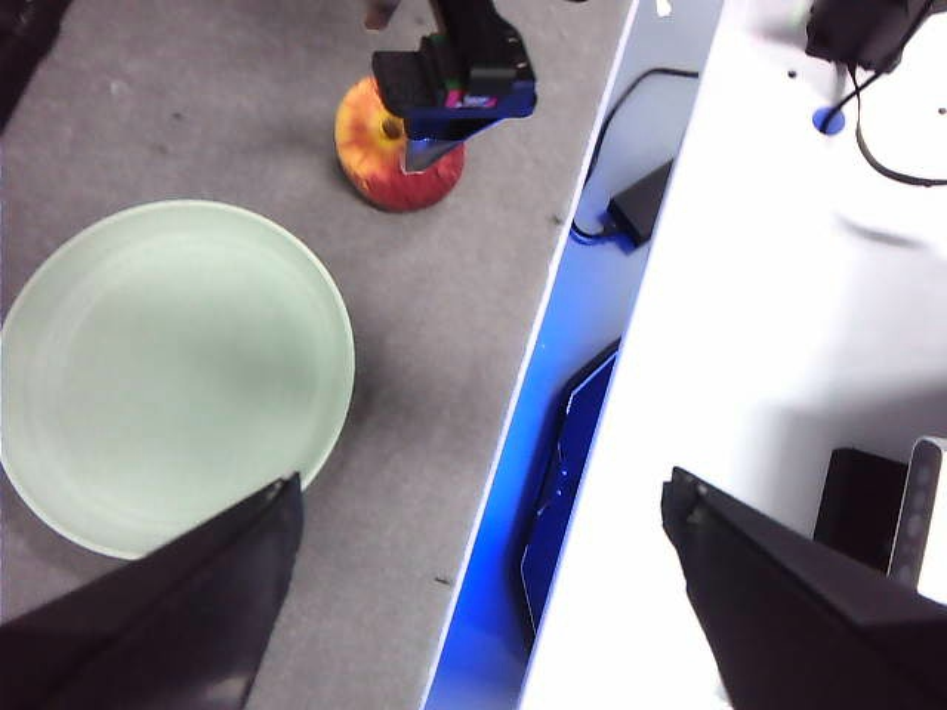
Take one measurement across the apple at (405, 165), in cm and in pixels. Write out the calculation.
Real size: about 7.2 cm
Edges: (337, 113), (445, 196)
Apparent size = sqrt((445 - 337)^2 + (196 - 113)^2) = 136 px
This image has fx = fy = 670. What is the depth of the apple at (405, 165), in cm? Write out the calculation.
Distance = focal length * real size / apparent size = 670 * 7.2 / 136 = 35.5 cm
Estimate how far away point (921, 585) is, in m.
0.28
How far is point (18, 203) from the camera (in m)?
0.41
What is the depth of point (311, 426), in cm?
37.7
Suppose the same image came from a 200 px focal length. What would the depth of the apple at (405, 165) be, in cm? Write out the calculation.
Distance = focal length * real size / apparent size = 200 * 7.2 / 136 = 10.6 cm
